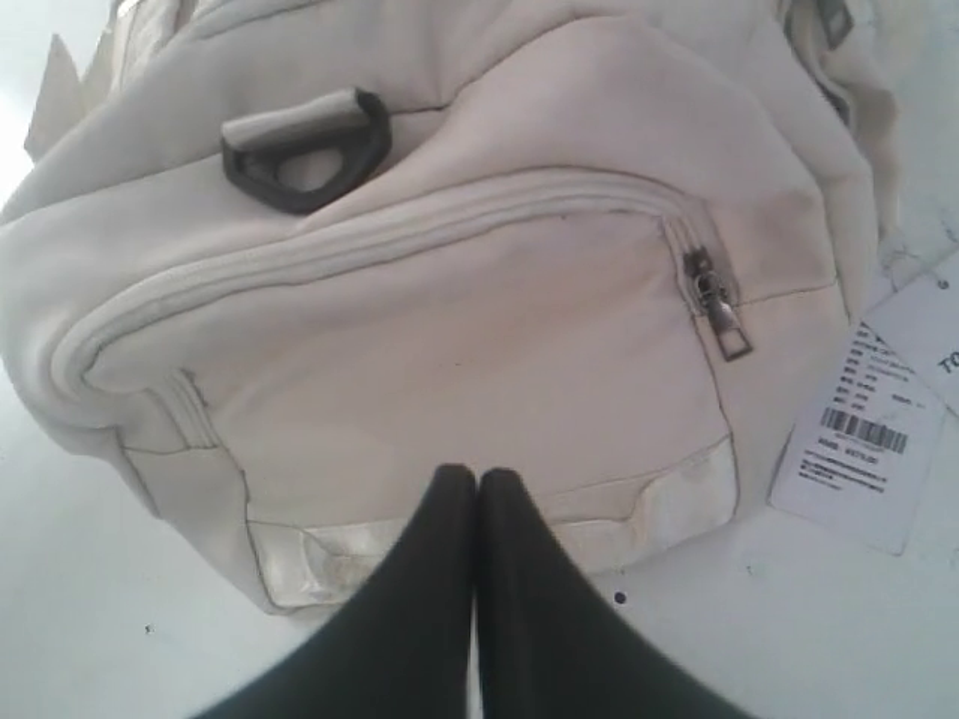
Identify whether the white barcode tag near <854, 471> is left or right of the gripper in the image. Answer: The white barcode tag near <854, 471>? right.
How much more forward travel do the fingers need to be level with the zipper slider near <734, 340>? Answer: Close to 12cm.
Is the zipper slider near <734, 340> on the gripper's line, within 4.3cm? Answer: no
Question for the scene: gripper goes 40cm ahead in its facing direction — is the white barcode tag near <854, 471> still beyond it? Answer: no
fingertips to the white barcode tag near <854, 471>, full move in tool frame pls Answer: The gripper should go 15cm to the right, 8cm down and 15cm forward.
